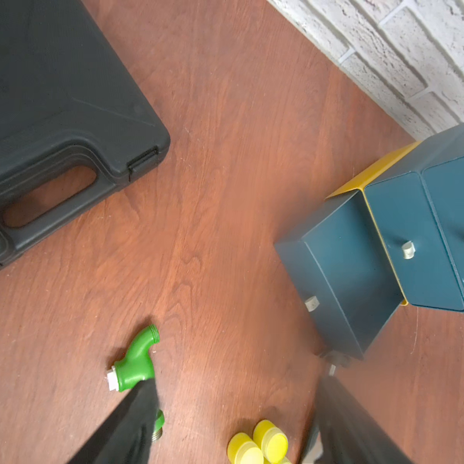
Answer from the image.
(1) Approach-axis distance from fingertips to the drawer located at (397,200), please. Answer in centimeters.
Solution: 25 centimeters.
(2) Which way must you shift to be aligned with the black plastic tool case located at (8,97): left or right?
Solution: Left.
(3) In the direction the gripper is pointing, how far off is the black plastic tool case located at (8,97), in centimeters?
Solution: 16 centimeters.
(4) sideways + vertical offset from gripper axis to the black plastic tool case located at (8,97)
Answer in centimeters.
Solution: 18 centimeters to the left, 9 centimeters up.
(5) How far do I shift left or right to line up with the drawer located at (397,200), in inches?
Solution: 8 inches to the right.
